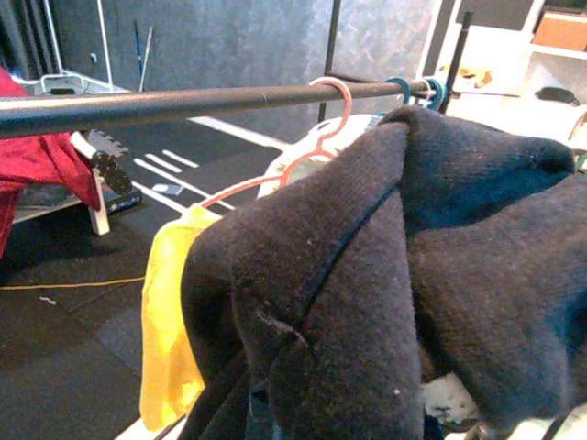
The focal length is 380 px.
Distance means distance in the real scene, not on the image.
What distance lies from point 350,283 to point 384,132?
1.12 inches

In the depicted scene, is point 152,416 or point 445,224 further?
point 152,416

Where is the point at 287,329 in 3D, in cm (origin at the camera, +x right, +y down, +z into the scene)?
(-0.1, 1.9, 6.2)

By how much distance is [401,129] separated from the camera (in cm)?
6.9

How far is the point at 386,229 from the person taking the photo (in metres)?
0.061

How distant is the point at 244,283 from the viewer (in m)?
0.067

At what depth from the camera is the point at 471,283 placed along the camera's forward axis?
0.237 feet

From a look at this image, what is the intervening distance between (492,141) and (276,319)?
0.058m

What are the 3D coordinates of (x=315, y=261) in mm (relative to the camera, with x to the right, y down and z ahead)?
(3, 7, 61)

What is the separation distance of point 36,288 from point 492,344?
1.238 m

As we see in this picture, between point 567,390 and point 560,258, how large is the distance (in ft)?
0.080

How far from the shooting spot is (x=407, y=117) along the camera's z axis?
2.79 inches

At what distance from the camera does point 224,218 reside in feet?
0.268

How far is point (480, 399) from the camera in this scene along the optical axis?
0.067m

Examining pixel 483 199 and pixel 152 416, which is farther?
pixel 152 416

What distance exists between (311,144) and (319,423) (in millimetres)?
544

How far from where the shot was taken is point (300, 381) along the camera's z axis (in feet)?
0.201

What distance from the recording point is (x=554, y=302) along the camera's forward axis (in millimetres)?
68

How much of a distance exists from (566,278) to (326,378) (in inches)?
1.96

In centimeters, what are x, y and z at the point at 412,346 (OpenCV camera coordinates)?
(2.0, 2.2, 6.2)
